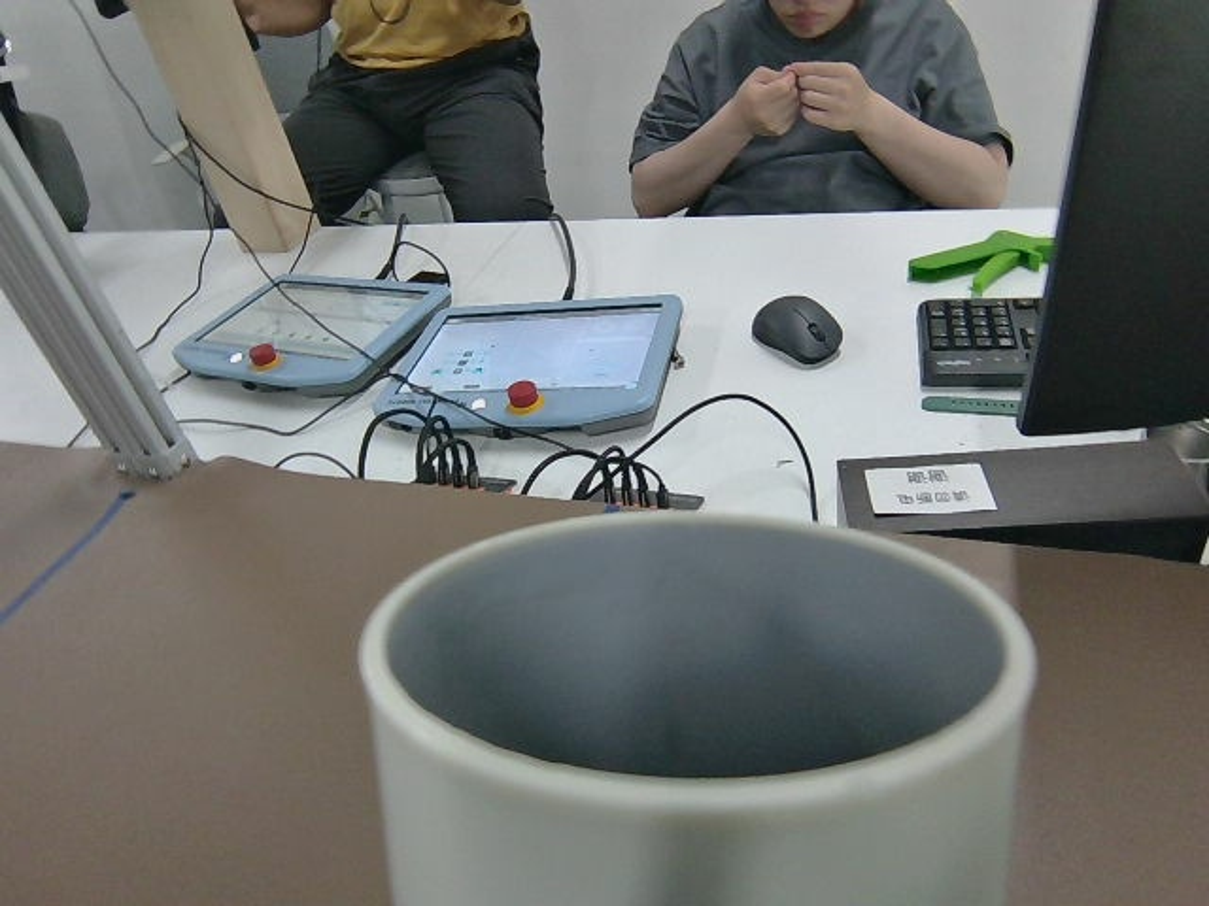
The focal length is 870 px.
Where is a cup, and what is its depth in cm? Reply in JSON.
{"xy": [645, 708], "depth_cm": 15.0}
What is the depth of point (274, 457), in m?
0.899
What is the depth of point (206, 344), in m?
1.075
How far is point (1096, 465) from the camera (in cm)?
60.1
